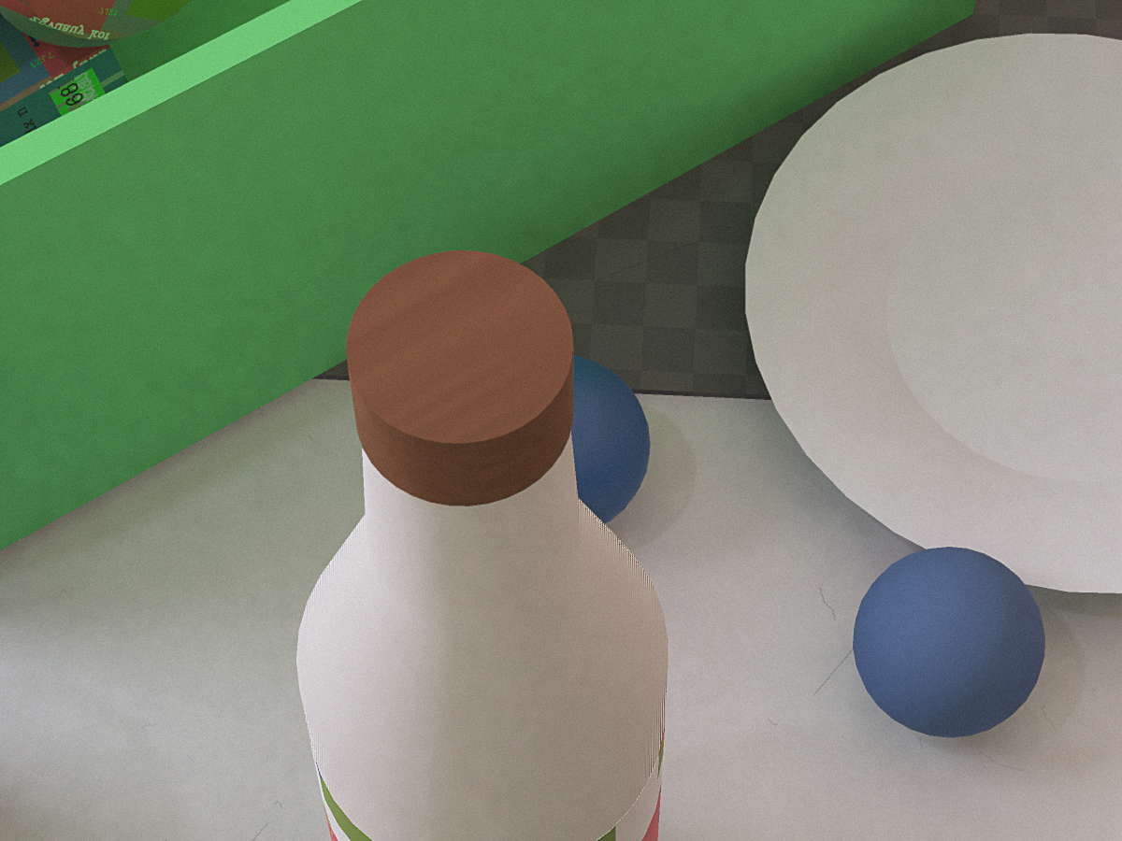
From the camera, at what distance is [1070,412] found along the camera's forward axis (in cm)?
61.4

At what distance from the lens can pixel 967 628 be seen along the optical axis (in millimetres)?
551

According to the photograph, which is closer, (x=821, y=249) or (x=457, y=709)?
(x=457, y=709)

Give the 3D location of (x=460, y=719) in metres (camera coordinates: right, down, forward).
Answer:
(-0.015, 0.045, 0.410)

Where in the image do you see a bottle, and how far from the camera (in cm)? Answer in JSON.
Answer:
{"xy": [479, 586], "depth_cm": 38.7}

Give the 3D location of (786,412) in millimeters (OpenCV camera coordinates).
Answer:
(50, -2, 602)

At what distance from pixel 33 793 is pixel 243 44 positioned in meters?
0.168

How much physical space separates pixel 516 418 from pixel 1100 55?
0.339 meters

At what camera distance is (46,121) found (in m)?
0.619

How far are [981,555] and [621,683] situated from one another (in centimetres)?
16.4

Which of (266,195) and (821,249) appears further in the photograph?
(821,249)

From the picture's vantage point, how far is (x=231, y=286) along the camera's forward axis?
22.71 inches

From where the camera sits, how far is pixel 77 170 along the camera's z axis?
0.516 m

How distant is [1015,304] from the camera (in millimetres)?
629

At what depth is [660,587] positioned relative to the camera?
600 mm

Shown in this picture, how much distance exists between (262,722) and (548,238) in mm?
135

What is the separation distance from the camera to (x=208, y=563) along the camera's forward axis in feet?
1.980
